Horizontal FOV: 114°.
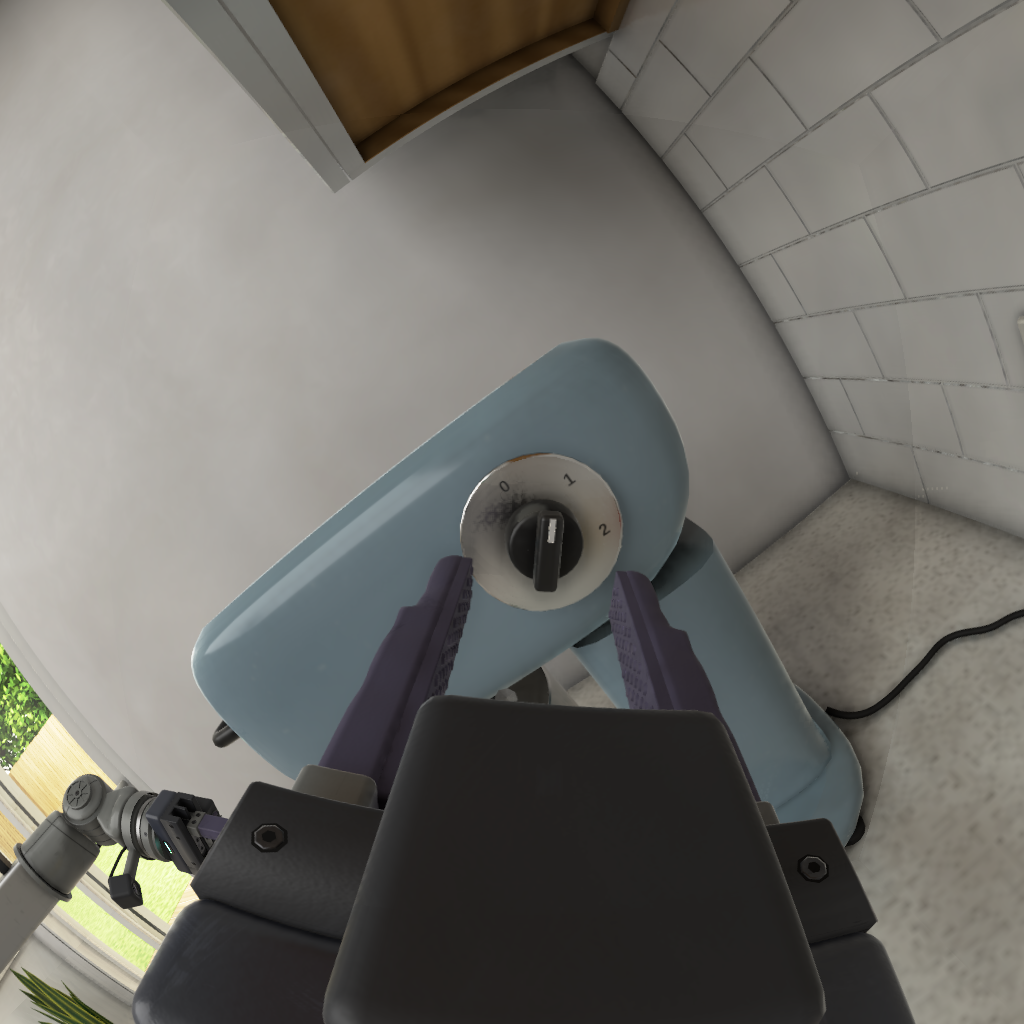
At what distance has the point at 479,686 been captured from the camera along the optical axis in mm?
234

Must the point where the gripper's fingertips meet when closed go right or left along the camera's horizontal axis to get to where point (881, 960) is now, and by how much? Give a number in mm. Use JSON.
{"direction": "right", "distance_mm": 31}

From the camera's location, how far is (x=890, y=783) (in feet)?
0.81

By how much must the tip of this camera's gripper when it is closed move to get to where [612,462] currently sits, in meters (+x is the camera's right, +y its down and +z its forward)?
(0.032, -0.045, 0.046)

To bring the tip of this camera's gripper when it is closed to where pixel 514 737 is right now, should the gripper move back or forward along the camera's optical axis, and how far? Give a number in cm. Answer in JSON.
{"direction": "back", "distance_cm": 12.4}

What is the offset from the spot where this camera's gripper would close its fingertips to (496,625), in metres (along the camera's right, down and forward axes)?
(-0.017, 0.026, 0.058)

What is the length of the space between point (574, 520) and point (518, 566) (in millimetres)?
28

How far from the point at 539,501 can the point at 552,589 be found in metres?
0.04

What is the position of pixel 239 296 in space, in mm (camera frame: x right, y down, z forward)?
(-311, -246, 494)

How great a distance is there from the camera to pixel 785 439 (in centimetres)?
55.9

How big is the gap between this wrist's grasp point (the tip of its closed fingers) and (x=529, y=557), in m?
0.04

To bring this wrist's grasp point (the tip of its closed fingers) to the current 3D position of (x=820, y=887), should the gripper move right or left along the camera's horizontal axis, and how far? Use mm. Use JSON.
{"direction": "right", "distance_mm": 28}

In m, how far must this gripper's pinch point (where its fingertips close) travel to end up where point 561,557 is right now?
0.04

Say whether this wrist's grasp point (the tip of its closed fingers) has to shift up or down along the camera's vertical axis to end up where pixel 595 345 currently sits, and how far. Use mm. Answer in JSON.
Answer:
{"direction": "up", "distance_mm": 98}

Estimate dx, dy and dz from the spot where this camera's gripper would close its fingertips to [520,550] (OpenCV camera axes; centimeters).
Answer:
(-0.7, -1.0, 3.3)

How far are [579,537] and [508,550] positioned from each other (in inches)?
1.11

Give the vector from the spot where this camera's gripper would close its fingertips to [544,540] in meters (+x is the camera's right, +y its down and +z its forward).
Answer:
(0.002, -0.014, 0.021)

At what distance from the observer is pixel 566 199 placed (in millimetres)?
486

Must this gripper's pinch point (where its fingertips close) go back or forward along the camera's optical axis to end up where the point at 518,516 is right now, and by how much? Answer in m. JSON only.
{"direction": "forward", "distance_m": 0.036}

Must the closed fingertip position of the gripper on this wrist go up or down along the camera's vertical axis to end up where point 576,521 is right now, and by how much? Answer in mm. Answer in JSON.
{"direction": "up", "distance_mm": 21}
